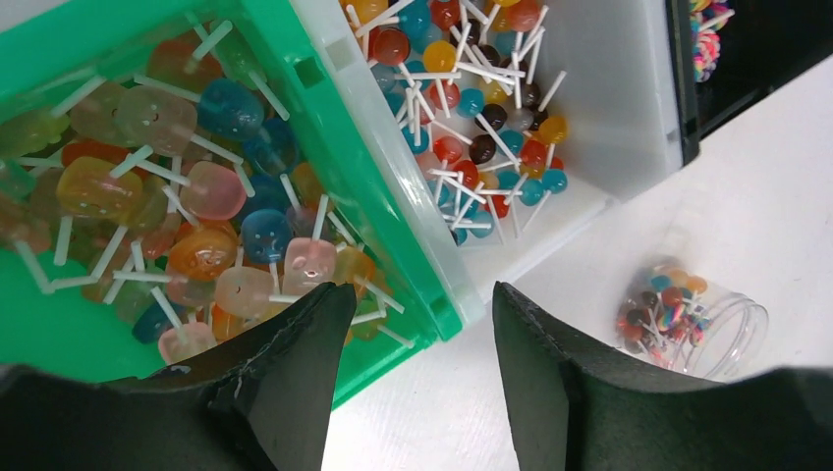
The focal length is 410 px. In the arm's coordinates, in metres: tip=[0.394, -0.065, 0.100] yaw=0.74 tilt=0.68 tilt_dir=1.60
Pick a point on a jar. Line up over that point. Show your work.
Jar: at (702, 319)
Going straight down, the gripper lands at: (419, 307)
Gap right in the picture ≈ 0.249 m
Gap up in the picture ≈ -0.083 m
Picture right, in the arm's axes = (cos(yaw), sin(yaw)) = (cos(0.74), sin(0.74)) = (0.738, 0.674)
Picture up, in the arm's axes = (-sin(yaw), cos(yaw)) = (-0.674, 0.738)
Move = gap right * picture right + gap up * picture up = 0.249 * (0.738, 0.674) + (-0.083) * (-0.674, 0.738) = (0.240, 0.107) m
Goal = tip + move = (0.394, -0.065) + (0.240, 0.107) = (0.634, 0.042) m
Distance to move = sqrt(0.240^2 + 0.107^2) = 0.263 m
Lined up before the move (within 0.02 m)? 0.263 >= 0.02, so no
